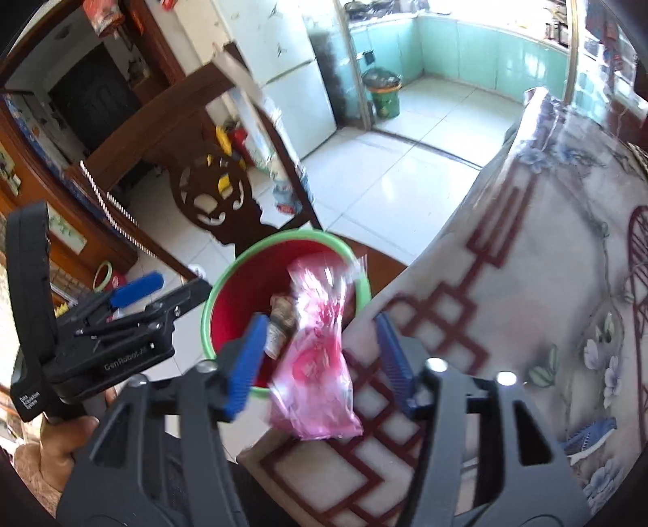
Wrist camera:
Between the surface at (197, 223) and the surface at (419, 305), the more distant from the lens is the surface at (197, 223).
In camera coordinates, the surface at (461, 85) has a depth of 1800 millimeters.
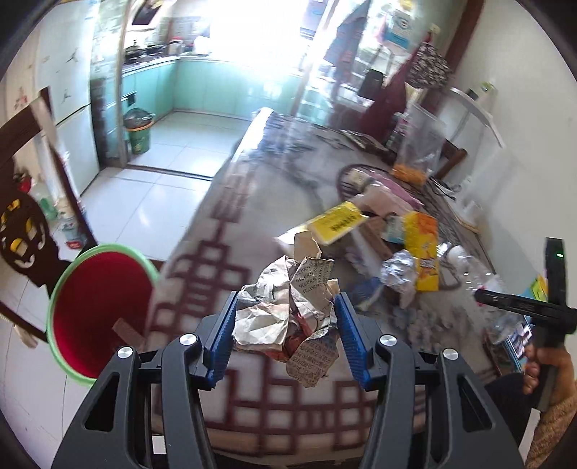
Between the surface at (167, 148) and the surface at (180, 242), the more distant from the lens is the surface at (167, 148).
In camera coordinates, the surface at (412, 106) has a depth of 515 millimeters.
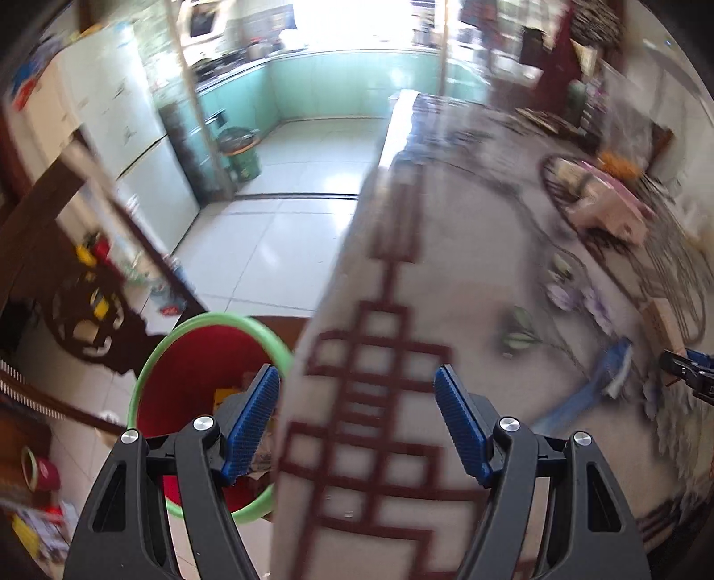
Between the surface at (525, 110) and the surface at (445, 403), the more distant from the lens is the surface at (525, 110).
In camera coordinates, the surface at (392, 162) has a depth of 327 millimeters.
